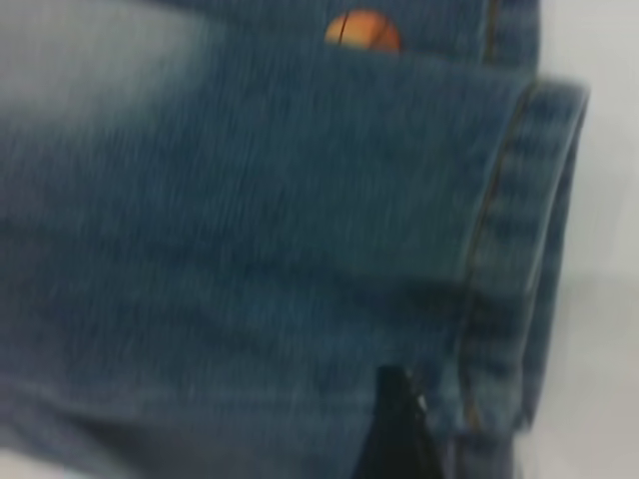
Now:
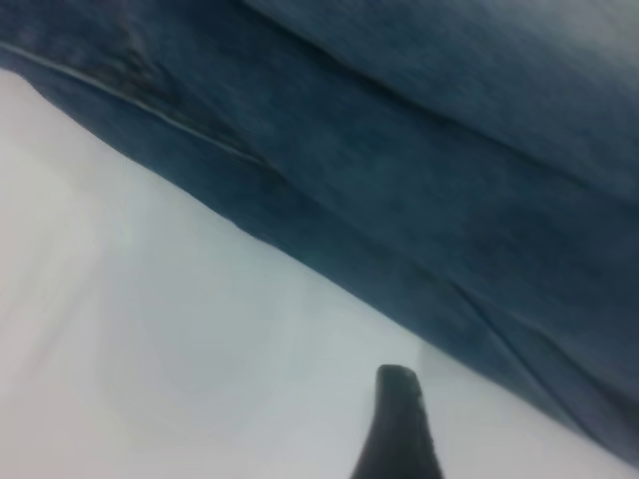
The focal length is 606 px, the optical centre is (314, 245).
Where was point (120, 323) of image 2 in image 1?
out of view
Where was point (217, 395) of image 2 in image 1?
out of view
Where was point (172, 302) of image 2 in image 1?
out of view
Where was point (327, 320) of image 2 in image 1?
out of view
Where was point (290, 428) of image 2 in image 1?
out of view
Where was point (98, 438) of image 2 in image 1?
out of view
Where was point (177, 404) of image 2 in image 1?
out of view
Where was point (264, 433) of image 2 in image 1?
out of view
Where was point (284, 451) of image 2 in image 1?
out of view
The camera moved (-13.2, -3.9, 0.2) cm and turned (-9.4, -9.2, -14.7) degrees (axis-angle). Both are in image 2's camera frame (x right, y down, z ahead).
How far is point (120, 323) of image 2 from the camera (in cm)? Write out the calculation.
In image 1: out of view, so can't triangulate
Estimated depth ≈ 25.7 cm
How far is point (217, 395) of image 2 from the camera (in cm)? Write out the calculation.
In image 1: out of view, so can't triangulate
Estimated depth ≈ 24.8 cm
